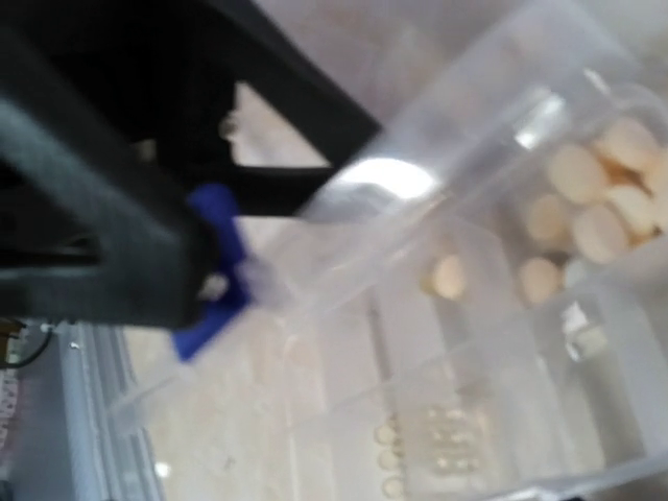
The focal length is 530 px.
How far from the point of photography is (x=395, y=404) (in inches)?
5.60

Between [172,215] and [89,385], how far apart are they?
0.371 metres

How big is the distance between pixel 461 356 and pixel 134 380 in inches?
9.51

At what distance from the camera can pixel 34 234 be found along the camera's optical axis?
0.387 ft

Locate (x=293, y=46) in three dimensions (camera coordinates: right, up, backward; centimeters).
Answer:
(-0.8, 4.5, -11.3)

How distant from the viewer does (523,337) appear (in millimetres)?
119

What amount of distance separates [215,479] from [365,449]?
0.306 ft

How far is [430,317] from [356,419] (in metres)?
0.039

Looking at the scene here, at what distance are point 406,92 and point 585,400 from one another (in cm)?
10.8

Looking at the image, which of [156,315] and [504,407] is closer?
[156,315]

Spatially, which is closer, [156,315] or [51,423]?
[156,315]

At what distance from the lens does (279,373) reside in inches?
7.46

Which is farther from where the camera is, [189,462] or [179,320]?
[189,462]

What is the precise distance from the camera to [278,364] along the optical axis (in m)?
0.192

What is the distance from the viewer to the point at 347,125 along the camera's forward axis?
10.3cm

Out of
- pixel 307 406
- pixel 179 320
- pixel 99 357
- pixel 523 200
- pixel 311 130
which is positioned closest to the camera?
pixel 179 320

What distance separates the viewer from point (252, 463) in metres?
0.191

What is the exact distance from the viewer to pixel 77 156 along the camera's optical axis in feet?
0.203

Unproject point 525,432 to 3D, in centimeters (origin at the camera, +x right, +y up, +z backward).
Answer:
(4.7, -4.3, -11.9)

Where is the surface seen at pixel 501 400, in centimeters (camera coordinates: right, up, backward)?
(4.0, -3.4, -11.7)

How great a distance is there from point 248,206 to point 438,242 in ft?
0.171

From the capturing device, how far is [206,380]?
0.233 meters

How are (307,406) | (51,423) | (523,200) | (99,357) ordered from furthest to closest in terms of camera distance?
(51,423) → (99,357) → (307,406) → (523,200)
